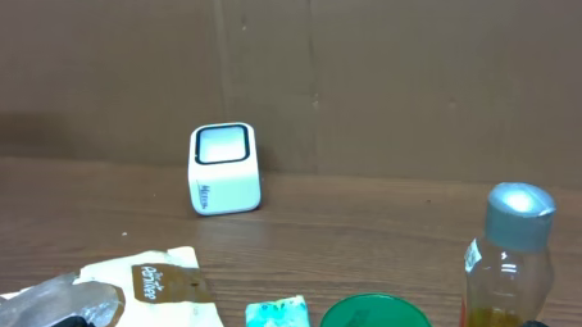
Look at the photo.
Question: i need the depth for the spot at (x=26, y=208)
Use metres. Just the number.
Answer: 0.614

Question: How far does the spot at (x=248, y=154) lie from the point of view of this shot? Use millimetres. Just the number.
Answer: 554

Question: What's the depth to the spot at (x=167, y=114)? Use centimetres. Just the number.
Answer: 70.5

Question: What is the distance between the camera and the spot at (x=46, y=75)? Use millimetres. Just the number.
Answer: 761

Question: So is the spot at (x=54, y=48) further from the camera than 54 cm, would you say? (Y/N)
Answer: Y.

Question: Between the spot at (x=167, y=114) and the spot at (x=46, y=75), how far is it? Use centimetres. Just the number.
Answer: 24.3

